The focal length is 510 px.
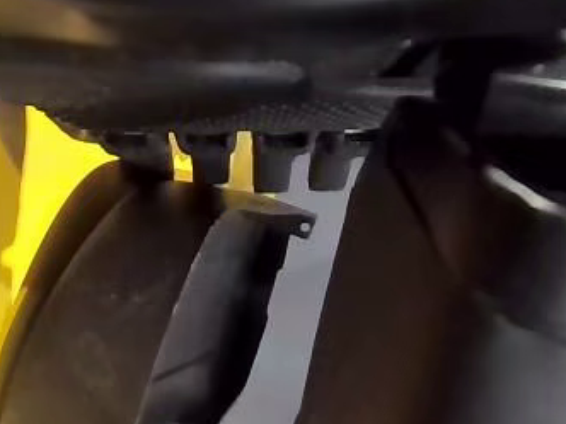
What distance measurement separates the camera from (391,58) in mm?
57

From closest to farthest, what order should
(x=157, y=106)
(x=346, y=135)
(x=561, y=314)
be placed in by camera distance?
(x=561, y=314) → (x=157, y=106) → (x=346, y=135)

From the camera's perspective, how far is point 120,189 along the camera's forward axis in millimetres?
132

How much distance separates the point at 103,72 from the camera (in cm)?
5.9

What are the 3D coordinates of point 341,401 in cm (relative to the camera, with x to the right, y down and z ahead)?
(0.8, 2.7, 7.2)

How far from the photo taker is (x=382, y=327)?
0.063m

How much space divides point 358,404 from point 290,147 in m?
0.066

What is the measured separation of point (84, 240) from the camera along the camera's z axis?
0.124 m

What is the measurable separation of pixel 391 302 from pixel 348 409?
0.060ft

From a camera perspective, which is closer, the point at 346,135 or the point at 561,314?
the point at 561,314

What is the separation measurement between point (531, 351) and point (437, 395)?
0.010 metres

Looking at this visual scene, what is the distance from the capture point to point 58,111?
0.253ft

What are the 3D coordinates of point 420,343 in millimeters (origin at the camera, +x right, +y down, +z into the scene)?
(14, 14, 54)

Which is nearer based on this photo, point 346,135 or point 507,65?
point 507,65

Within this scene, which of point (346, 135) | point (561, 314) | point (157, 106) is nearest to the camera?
point (561, 314)

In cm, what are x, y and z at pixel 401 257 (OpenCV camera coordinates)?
(1.4, 0.5, 6.0)

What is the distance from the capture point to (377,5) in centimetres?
4.7

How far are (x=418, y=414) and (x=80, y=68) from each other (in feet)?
0.178

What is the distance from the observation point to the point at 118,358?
0.109 m

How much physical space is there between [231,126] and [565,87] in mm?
49

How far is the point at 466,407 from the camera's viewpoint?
0.166ft

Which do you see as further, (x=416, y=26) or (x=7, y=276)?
(x=7, y=276)

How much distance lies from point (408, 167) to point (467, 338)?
2.1cm
